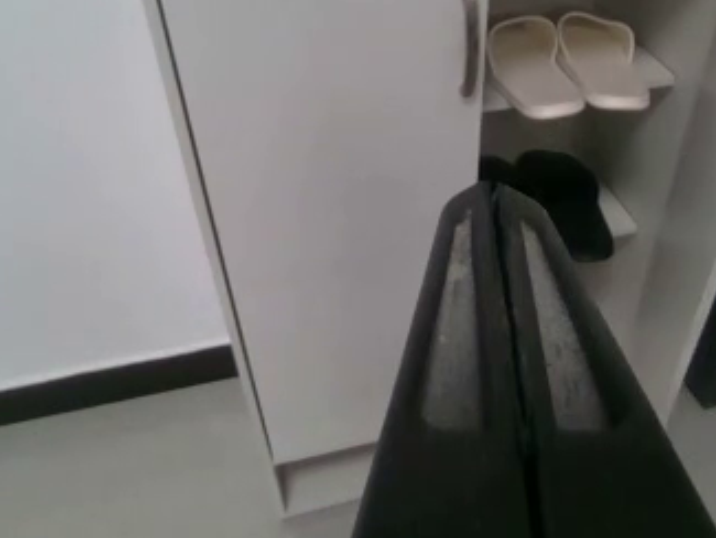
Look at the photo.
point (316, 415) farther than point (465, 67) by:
28.1 centimeters
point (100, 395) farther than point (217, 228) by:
54.0 centimeters
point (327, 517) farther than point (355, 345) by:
24.2 centimeters
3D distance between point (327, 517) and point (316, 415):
24.9 centimeters
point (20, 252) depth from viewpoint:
100.4 centimeters
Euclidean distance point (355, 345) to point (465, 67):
34.6 centimeters
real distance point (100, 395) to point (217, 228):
65.3 centimeters
